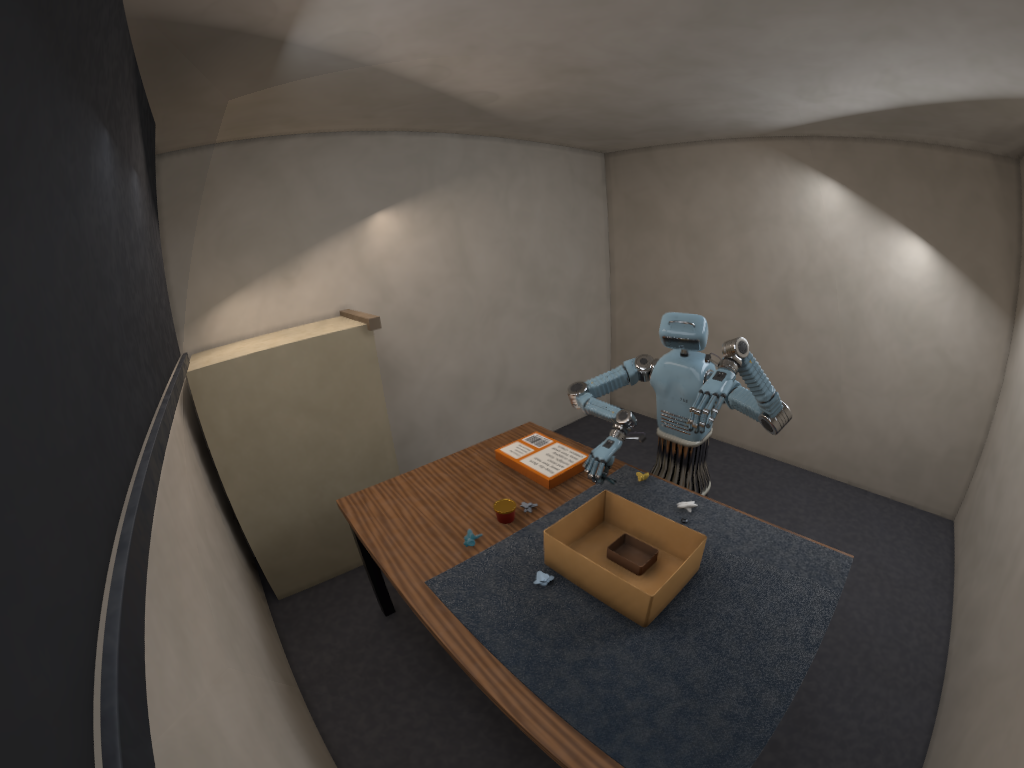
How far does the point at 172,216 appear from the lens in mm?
1531

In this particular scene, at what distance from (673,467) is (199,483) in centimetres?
206.5

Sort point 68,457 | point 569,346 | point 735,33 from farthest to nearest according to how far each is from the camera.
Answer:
point 569,346
point 735,33
point 68,457

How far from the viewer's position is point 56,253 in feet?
0.89

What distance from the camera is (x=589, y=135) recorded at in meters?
2.67

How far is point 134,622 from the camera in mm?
232

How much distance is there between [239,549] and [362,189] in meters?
2.12

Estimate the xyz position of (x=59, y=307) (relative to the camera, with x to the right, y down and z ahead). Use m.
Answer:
(-0.538, -0.091, 0.282)

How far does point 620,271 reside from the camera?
3.64 m

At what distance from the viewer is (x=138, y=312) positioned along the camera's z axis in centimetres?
69.7

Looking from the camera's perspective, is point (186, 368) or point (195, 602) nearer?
point (195, 602)

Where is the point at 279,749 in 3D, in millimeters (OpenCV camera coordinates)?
(-580, 912, 645)

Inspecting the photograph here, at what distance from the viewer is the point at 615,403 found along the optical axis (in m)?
4.13

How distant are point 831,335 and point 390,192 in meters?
3.06

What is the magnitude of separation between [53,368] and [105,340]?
0.26m

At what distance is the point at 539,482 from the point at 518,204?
2.12m

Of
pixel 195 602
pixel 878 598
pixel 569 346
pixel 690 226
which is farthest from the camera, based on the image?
pixel 569 346

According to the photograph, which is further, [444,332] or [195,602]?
[444,332]

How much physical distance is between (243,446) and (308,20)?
68.02 inches

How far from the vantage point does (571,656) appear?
905mm

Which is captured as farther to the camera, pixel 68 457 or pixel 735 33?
pixel 735 33

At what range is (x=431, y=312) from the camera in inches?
105.64

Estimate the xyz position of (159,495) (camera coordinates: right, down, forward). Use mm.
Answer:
(-891, 282, 770)
